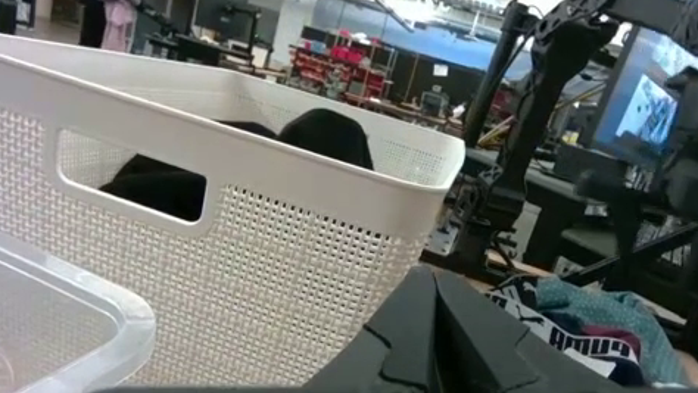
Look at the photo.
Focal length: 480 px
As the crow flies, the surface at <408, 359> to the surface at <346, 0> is 501.2 cm.
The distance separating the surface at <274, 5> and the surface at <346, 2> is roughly 70.0 cm.
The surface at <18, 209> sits 25.5 cm from the camera.
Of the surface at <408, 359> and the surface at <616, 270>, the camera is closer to the surface at <408, 359>.
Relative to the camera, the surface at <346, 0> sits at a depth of 469.0 cm.
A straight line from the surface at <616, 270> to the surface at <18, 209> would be 77.9 cm long.
